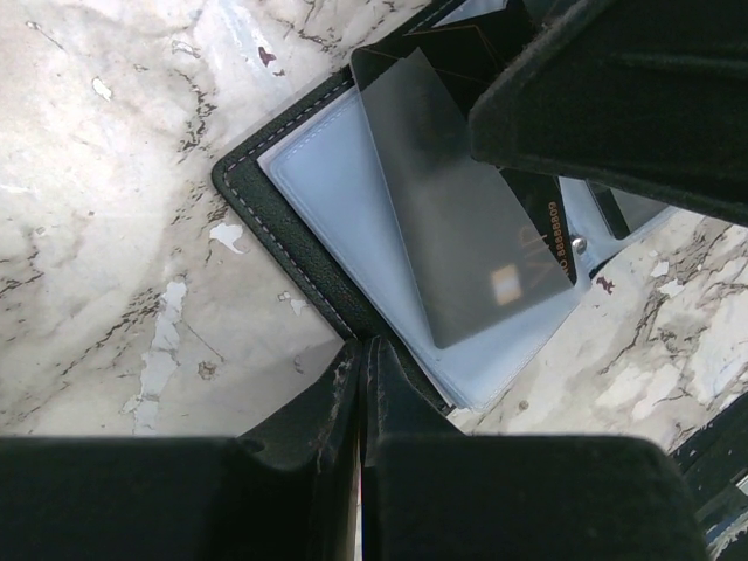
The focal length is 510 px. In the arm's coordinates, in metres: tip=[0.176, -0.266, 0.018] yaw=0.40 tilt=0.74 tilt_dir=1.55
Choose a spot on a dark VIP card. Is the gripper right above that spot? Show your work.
Dark VIP card: pixel (482, 224)
Where the gripper would land: (361, 344)
Error right in the picture ≈ 0.033 m
Error up in the picture ≈ 0.036 m
Picture right, in the arm's axes = (cos(yaw), sin(yaw)) = (cos(0.40), sin(0.40)) = (0.921, 0.389)
Picture up, in the arm's axes = (-sin(yaw), cos(yaw)) = (-0.389, 0.921)
Move = error right * picture right + error up * picture up = 0.033 * (0.921, 0.389) + 0.036 * (-0.389, 0.921) = (0.016, 0.046) m
Goal = tip + move = (0.176, -0.266) + (0.016, 0.046) = (0.192, -0.220) m
Length of the move = sqrt(0.016^2 + 0.046^2) = 0.049 m
Lined up (within 0.02 m)? 0.049 >= 0.02, so no
